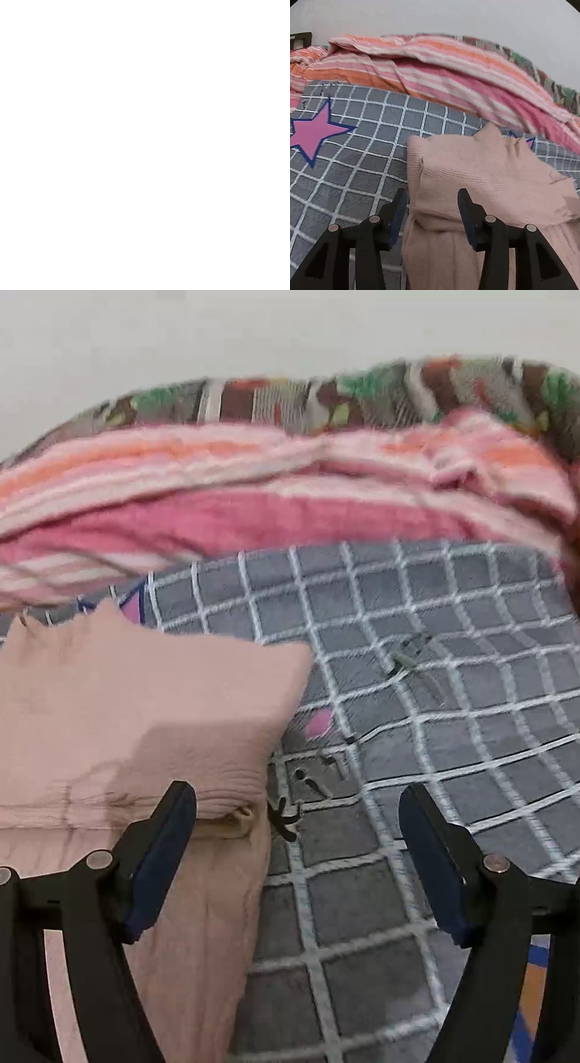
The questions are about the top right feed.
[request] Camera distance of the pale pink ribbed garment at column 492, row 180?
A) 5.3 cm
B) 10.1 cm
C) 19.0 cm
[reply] C
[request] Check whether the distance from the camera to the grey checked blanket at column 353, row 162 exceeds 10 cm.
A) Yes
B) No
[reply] A
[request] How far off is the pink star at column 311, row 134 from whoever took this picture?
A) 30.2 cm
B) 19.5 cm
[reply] B
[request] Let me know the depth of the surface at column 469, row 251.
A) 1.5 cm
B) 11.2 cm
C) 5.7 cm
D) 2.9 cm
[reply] B
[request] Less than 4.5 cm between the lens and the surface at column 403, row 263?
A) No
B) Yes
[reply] A
